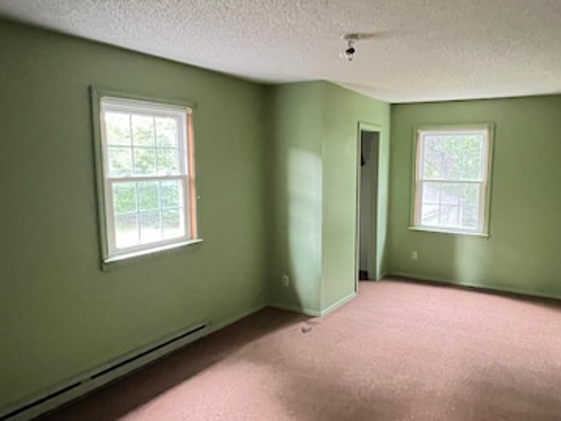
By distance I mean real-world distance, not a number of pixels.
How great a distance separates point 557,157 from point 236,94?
3518 millimetres

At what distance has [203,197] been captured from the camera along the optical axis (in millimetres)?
3840

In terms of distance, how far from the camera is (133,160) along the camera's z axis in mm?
3342

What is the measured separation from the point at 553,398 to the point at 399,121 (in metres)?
3.74

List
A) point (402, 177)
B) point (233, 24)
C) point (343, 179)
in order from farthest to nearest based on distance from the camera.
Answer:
point (402, 177), point (343, 179), point (233, 24)

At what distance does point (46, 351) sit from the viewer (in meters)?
2.81

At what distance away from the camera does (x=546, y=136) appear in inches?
176

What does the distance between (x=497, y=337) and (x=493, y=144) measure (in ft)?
7.58

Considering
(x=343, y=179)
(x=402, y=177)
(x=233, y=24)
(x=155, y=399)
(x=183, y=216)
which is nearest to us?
(x=233, y=24)

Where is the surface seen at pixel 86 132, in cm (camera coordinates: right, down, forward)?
(-124, -51, 298)

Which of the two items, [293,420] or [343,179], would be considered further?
[343,179]

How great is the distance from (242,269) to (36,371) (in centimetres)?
194

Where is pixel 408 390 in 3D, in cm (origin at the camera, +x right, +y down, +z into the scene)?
(90, 125, 284)

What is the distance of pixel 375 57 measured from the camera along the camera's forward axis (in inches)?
120

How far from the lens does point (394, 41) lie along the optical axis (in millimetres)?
2629

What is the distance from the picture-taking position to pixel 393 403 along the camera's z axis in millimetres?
2702

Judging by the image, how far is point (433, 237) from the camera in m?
5.38

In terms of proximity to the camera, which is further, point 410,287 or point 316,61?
point 410,287

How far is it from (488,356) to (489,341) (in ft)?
0.99

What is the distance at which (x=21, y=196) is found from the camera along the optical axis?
2677 mm

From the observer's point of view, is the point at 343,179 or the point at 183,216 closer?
the point at 183,216

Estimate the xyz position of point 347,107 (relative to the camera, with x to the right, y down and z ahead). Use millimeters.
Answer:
(740, -1088, 4478)

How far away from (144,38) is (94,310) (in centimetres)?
183
